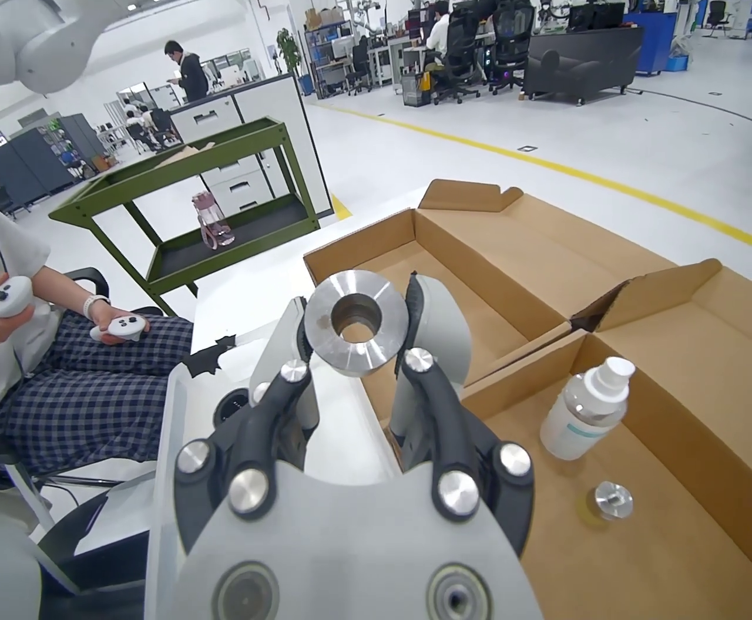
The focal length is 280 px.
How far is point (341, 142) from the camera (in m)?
3.469
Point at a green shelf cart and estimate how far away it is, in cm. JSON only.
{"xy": [182, 170], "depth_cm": 81.3}
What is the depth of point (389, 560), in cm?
4.8
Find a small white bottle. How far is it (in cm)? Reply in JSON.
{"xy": [587, 409], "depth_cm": 18.0}
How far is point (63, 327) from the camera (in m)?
0.622
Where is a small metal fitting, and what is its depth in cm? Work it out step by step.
Location: (614, 500)
Opposite edges: (610, 482), (610, 520)
Apparent size = 520 - 482 = 38 px
Physical size ≈ 2.5 cm
Distance from the camera = focal length × physical size / apparent size = 280 × 2.5 / 38 = 18.4 cm
